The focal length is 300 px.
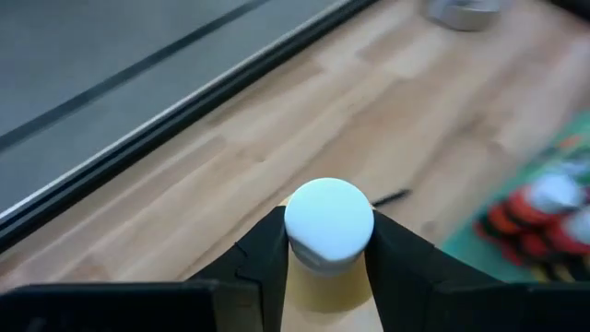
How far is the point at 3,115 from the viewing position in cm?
140.3

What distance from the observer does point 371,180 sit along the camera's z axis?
1.108 ft

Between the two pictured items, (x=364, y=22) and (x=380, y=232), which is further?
(x=364, y=22)

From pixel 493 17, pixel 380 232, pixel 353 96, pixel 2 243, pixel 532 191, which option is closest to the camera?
pixel 380 232

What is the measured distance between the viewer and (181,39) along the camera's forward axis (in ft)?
5.45

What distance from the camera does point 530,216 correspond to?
248 millimetres

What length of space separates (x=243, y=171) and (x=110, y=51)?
1721mm

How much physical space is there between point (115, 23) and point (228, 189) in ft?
6.25

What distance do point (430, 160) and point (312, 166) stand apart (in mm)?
140

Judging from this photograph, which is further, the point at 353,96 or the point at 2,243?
the point at 353,96

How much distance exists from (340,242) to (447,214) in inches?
11.08

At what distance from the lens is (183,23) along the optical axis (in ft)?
5.65

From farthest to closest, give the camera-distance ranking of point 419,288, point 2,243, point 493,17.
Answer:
point 493,17, point 2,243, point 419,288

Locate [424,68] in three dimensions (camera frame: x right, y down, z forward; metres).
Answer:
(0.180, -0.142, 0.421)

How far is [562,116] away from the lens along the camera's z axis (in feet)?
1.27

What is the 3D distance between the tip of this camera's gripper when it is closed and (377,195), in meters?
0.23

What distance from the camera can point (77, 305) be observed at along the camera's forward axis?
0.04 metres

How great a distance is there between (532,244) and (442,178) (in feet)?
0.34

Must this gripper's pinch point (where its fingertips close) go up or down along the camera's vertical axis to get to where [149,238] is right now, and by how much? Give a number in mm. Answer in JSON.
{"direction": "down", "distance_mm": 51}

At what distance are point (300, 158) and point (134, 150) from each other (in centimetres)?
18.6

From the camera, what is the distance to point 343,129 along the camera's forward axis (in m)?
0.37

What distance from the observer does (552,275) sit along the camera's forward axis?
27.5 cm

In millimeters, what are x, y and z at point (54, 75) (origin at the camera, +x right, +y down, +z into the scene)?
(-1253, -484, 1524)

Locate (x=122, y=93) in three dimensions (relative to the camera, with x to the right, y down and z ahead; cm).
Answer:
(-87.4, -37.5, 147.5)

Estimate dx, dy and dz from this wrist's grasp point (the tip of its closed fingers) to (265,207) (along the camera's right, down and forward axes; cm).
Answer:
(-4.5, 2.2, 20.9)

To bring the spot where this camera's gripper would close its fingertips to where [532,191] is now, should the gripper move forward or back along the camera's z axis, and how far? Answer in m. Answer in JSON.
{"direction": "forward", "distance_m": 0.131}
